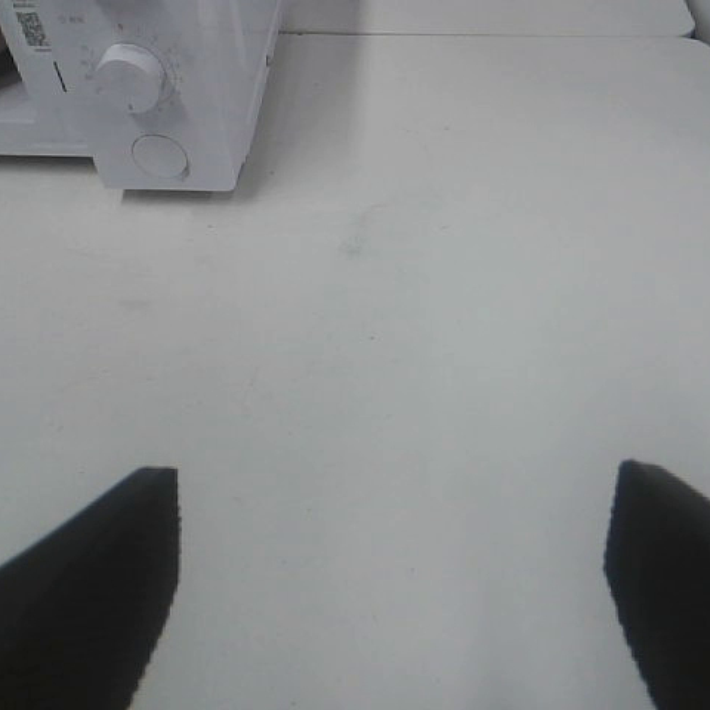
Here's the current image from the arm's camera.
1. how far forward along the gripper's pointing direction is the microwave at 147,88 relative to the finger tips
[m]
0.365 m
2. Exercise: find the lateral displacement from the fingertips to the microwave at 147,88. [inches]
left: 5.5 in
